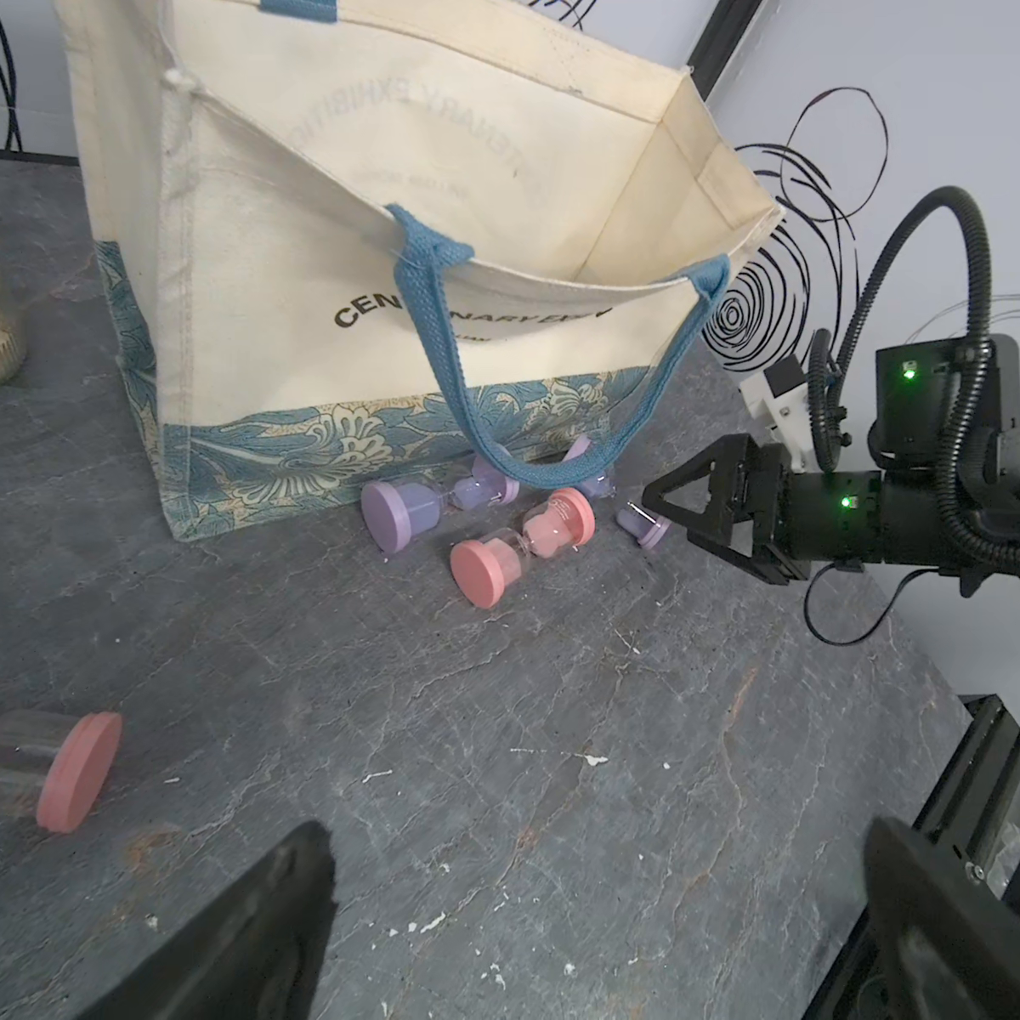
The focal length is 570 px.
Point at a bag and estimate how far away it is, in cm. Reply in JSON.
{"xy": [479, 154], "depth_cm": 37.0}
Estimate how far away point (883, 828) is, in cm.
8.9
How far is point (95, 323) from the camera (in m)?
0.356
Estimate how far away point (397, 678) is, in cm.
33.7
